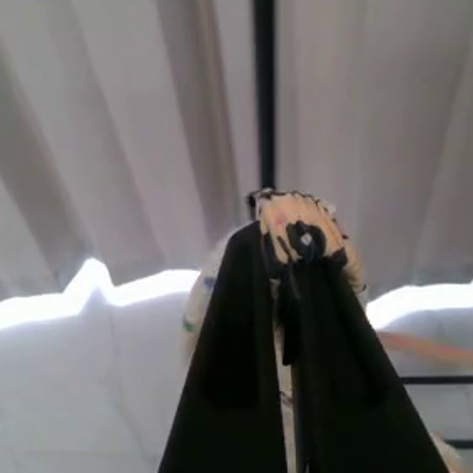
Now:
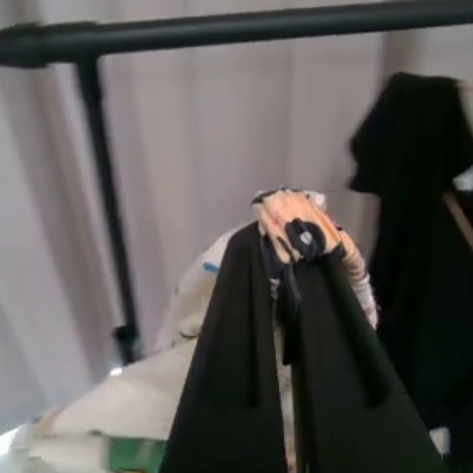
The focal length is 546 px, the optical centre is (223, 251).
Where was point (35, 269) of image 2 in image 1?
[158, 122]
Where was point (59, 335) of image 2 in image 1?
[178, 194]
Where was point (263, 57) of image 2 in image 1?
out of view
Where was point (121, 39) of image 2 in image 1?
out of view
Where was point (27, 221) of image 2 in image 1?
[152, 67]
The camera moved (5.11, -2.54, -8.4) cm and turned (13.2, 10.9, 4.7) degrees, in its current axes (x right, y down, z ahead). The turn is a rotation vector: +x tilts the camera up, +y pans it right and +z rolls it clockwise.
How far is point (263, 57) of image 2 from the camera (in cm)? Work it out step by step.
Same point in image 1: out of view, so can't triangulate
Depth: about 84.3 cm
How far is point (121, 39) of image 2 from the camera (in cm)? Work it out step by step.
Same point in image 1: out of view, so can't triangulate
Depth: about 48.2 cm
